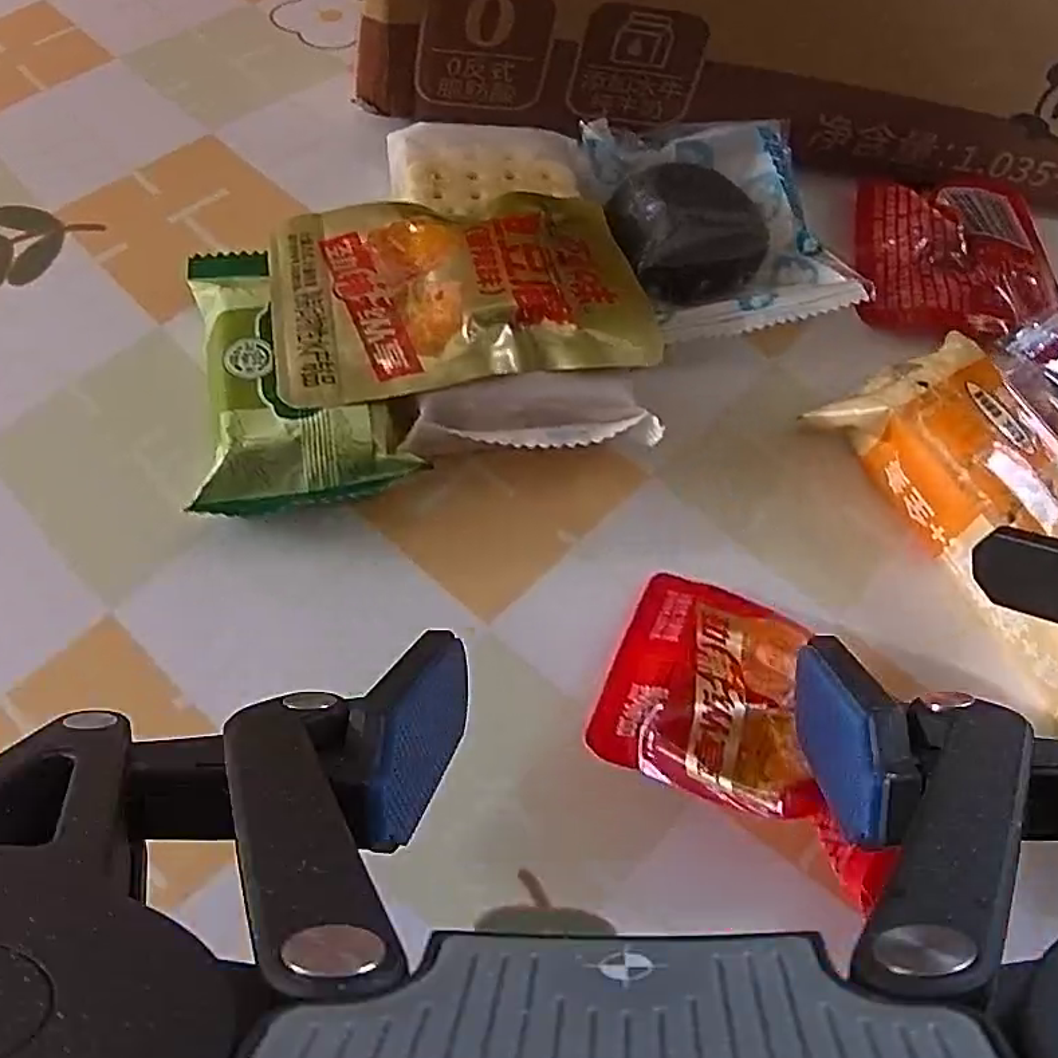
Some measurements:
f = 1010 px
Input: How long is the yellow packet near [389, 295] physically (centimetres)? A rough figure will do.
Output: Roughly 8 centimetres.
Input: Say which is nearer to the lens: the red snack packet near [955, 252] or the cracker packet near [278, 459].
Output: The cracker packet, I think.
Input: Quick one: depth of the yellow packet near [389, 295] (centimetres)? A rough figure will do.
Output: Looks like 22 centimetres.
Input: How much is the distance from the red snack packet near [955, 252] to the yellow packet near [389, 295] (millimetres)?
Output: That's roughly 172 millimetres.
